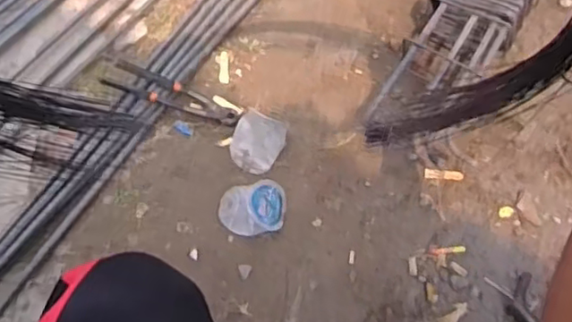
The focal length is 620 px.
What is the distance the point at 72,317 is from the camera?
441 millimetres

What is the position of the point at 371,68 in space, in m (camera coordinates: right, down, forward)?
(0.147, -0.160, 1.079)

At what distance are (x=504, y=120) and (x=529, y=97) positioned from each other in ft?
0.180

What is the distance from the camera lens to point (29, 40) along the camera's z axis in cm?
106.0

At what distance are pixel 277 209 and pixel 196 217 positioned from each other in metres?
0.123

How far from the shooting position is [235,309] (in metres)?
0.864

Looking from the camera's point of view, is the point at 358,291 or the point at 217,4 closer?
the point at 358,291

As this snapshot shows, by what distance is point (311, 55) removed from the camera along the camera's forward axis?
1099 millimetres

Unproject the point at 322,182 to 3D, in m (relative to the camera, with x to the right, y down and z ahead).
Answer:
(0.057, 0.033, 0.970)

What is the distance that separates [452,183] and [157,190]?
458mm

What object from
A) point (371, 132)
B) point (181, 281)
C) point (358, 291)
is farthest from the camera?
point (358, 291)

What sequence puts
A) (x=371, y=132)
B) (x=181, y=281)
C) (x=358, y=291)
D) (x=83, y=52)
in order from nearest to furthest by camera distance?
(x=181, y=281) < (x=371, y=132) < (x=358, y=291) < (x=83, y=52)

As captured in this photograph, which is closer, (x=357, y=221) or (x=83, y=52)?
(x=357, y=221)

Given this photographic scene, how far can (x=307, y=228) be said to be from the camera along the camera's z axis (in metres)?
0.923

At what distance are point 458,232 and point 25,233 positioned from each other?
2.072ft

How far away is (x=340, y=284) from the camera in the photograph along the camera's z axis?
34.74 inches

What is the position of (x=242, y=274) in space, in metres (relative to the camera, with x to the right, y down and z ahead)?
(-0.062, 0.161, 0.886)

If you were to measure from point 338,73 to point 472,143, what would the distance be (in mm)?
253

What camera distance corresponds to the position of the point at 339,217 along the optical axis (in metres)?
0.937

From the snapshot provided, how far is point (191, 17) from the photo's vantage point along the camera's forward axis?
107.2cm

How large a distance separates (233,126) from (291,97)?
121 mm

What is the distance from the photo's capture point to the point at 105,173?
950 millimetres

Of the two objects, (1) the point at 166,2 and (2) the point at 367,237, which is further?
(1) the point at 166,2
